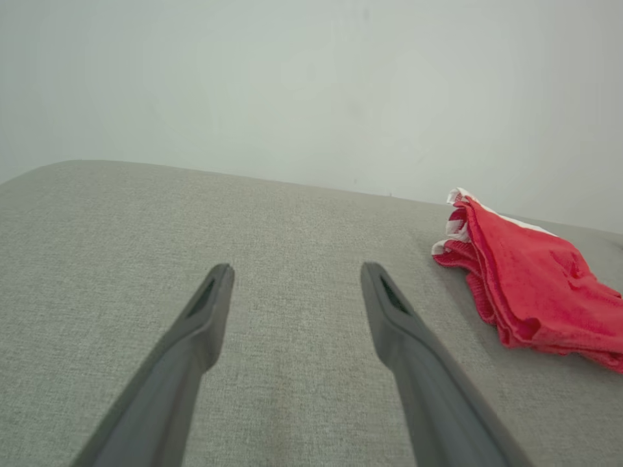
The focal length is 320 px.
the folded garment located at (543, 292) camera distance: 9.5 inches.
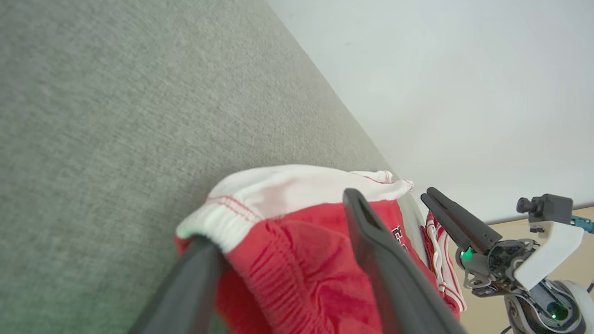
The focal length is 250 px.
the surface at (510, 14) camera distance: 18.3 inches.
